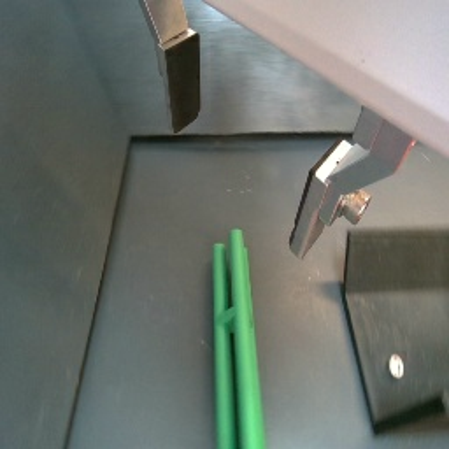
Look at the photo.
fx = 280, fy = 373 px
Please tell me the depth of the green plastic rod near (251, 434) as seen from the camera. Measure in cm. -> 15.8
